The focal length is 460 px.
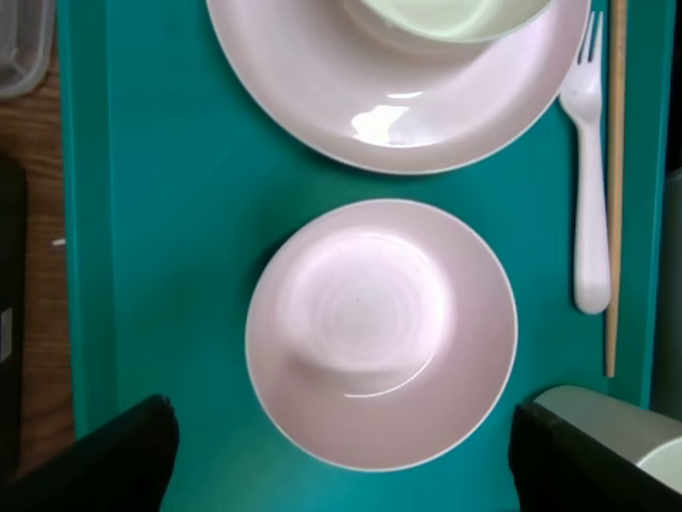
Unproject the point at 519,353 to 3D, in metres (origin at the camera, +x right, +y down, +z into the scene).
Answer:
(0.100, 0.055, 0.258)

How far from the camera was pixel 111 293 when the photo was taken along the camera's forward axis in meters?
0.226

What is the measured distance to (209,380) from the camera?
0.237 meters

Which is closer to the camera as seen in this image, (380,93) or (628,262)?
(380,93)

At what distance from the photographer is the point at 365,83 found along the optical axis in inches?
9.03

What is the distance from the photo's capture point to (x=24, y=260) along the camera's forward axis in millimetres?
222

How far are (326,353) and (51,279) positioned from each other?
14.0cm

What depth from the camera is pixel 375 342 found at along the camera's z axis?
9.53 inches

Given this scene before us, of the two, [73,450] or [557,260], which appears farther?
[557,260]

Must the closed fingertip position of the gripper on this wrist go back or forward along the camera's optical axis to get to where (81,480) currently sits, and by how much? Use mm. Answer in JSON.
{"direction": "back", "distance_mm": 32}

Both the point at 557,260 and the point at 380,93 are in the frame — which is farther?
the point at 557,260

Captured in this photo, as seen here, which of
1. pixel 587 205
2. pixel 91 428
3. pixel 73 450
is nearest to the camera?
pixel 73 450

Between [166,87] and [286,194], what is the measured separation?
0.250 ft

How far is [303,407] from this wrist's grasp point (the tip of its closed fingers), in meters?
0.127

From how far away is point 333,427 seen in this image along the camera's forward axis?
8.50 inches

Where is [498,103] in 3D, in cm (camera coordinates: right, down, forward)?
(8.1, -7.9, 23.7)

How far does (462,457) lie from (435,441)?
0.203ft

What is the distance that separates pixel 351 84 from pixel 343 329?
0.404ft

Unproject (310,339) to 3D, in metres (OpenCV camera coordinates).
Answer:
(-0.016, 0.042, 0.236)

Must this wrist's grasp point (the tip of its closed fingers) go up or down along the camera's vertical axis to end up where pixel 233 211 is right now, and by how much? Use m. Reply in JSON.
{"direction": "up", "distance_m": 0.056}

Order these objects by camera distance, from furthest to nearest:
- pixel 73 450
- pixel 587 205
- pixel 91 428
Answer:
pixel 587 205
pixel 91 428
pixel 73 450

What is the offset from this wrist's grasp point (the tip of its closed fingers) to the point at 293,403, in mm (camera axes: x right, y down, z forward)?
(-22, 34, 117)

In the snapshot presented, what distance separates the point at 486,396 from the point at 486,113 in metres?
0.140

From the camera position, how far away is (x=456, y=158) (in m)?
0.226

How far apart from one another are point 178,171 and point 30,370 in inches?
4.82

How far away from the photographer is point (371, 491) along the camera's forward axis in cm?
25.4

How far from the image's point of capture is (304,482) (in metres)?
0.248
